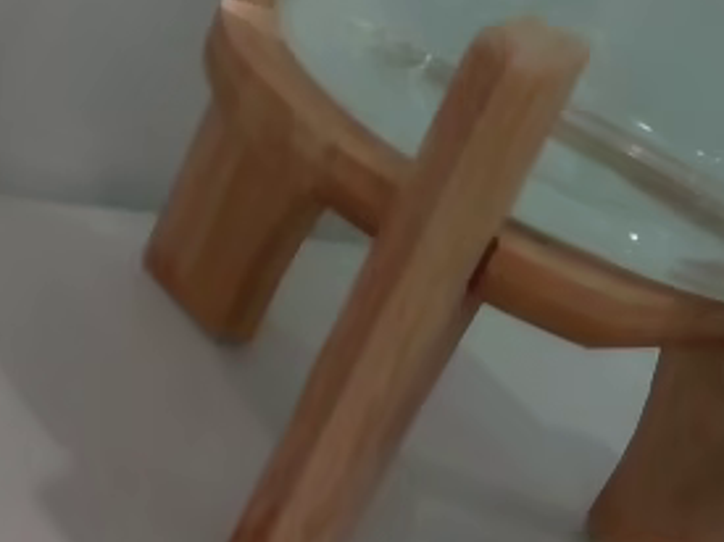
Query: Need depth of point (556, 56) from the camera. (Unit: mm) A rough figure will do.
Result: 256mm.
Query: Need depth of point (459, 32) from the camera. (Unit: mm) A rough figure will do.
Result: 308mm.
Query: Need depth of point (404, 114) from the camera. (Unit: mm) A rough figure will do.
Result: 304mm.
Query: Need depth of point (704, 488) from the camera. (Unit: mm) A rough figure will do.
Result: 389mm.
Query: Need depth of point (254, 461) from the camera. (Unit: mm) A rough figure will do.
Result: 371mm.
